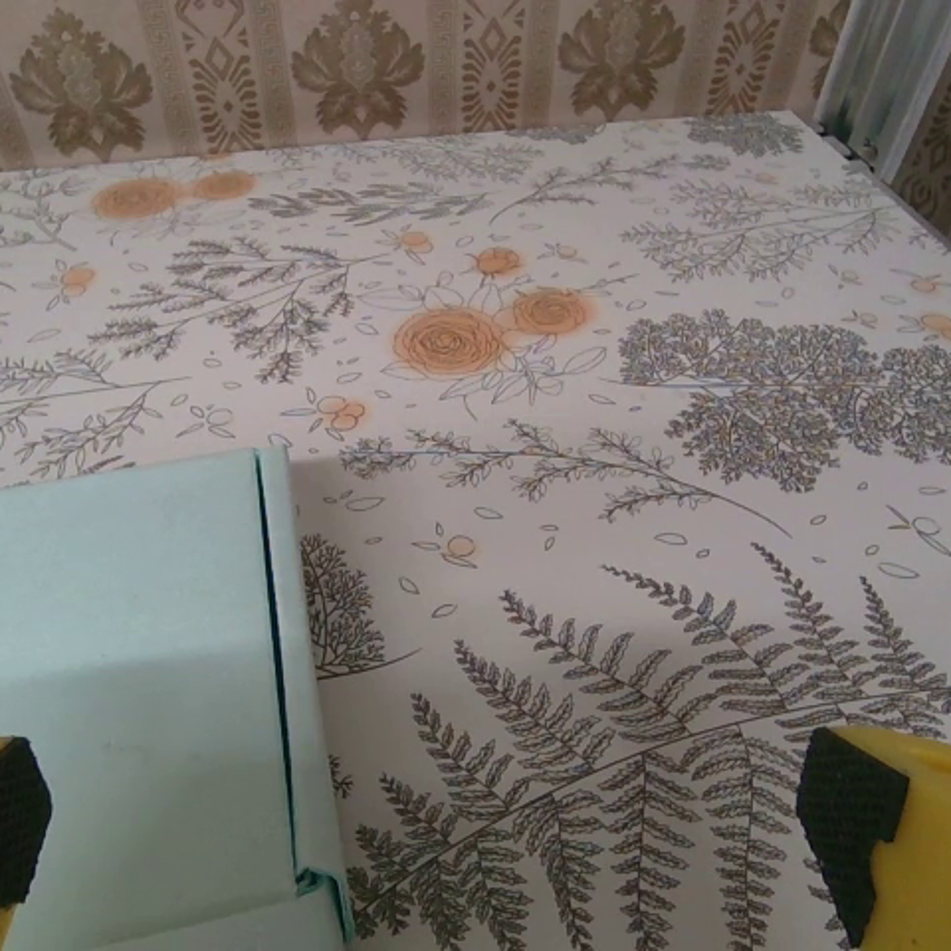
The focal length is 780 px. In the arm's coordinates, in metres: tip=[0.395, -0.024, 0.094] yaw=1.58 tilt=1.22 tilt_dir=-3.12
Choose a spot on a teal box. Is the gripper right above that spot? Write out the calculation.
Teal box: pixel (113, 619)
Going straight down, the gripper lands at: (435, 945)
Gap right in the image ≈ -0.062 m
Gap up in the image ≈ 0.048 m
Image right, in the arm's axes = (cos(yaw), sin(yaw)) = (cos(1.58), sin(1.58)) = (-0.009, 1.000)
Image up, in the arm's axes = (-sin(yaw), cos(yaw)) = (-1.000, -0.009)
Move = gap right · image right + gap up · image up = -0.062 · (-0.009, 1.000) + 0.048 · (-1.000, -0.009) = (-0.047, -0.062) m
Goal = tip + move = (0.395, -0.024) + (-0.047, -0.062) = (0.348, -0.086) m
Length of the move = √((-0.047)² + (-0.062)²) = 0.078 m
Lined up (within 0.02 m)? 0.078 ≥ 0.02, so no
